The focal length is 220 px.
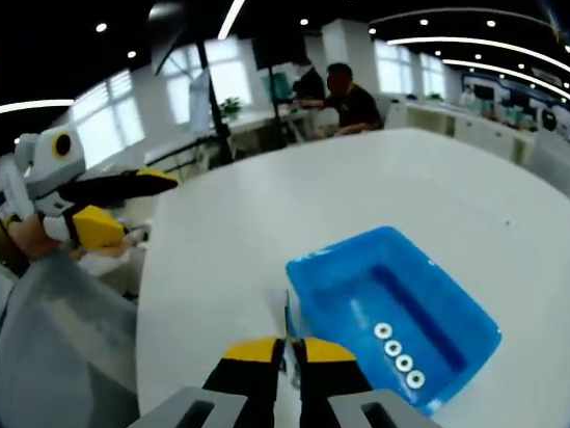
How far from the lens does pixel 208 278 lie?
0.273m

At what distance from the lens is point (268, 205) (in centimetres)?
42.2

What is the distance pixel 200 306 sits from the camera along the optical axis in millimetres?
233

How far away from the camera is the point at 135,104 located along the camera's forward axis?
286.9 cm

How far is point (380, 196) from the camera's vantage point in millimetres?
392

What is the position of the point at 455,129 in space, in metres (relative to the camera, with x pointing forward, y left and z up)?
(1.858, -1.966, 1.036)

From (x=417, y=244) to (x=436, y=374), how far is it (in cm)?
18.6

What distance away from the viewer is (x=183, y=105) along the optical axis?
3.234m

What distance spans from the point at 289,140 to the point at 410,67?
14.974 ft

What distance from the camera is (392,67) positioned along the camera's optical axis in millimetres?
3860

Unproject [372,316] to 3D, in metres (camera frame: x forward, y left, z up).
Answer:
(0.187, -0.086, -0.099)

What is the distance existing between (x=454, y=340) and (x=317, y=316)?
134mm

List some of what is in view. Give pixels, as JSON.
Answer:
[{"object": "tweezers", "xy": [287, 323]}]

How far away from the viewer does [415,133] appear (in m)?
0.835

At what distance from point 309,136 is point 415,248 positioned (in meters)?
2.227

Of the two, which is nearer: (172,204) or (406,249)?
(406,249)

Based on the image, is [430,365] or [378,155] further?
[378,155]

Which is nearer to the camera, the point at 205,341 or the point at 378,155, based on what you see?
the point at 205,341
